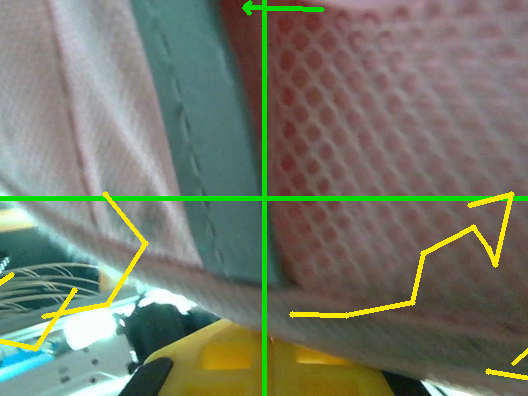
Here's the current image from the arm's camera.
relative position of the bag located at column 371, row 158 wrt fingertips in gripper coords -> 1.8 centimetres right; 5.3 centimetres up; 1.1 centimetres back
